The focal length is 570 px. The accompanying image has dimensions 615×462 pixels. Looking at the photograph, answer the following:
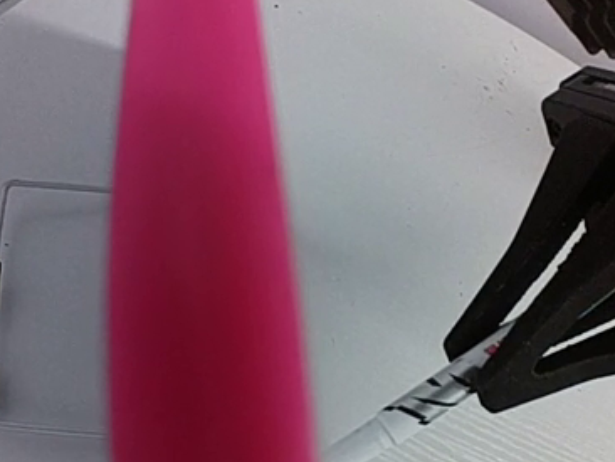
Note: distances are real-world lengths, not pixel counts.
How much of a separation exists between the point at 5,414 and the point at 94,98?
23.9 cm

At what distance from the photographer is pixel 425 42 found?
54.3cm

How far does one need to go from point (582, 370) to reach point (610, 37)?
8.7 centimetres

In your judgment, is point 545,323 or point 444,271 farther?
point 444,271

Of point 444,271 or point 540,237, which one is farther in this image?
point 444,271

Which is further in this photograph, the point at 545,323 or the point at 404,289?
the point at 404,289

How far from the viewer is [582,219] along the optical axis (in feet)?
0.48

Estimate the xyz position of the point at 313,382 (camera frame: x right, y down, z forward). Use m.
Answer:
(0.004, 0.087, 0.323)

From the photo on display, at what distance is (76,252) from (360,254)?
183 mm

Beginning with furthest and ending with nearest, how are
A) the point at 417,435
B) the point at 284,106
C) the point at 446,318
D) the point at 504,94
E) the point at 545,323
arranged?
the point at 504,94 > the point at 284,106 > the point at 446,318 > the point at 417,435 > the point at 545,323

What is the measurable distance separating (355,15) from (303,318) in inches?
13.06

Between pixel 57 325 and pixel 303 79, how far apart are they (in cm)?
27.8

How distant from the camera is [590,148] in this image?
14.7 cm

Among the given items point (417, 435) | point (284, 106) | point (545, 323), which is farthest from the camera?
point (284, 106)

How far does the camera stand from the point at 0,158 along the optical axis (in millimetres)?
354

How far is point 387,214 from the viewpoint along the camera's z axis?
0.41 metres

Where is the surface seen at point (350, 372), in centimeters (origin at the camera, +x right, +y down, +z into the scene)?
(2.6, 8.4, 33.2)

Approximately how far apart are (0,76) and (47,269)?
18.5 cm

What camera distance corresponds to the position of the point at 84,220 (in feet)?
1.13

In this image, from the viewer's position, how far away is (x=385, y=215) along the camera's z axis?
0.41 meters

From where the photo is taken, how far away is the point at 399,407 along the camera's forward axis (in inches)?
5.45

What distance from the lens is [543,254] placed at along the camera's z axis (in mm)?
144

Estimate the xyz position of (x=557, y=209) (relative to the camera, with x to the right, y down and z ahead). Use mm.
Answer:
(67, -7, 145)
